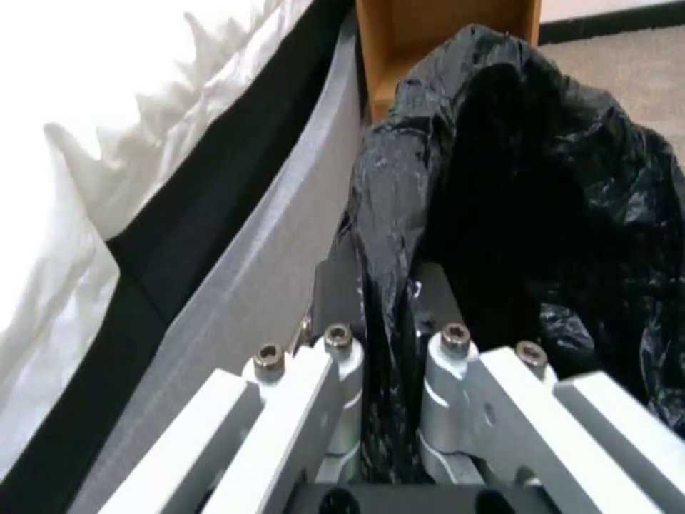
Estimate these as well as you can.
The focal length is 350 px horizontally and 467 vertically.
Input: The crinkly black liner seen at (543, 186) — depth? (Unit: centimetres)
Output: 19.5 cm.
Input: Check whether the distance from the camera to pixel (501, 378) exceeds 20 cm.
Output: No.
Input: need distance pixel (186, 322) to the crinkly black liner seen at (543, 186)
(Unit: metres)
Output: 0.414 m.
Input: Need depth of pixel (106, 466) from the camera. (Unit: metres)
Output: 0.362 m.
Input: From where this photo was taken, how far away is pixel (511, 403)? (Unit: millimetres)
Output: 70 mm.
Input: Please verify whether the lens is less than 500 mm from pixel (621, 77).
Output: No.
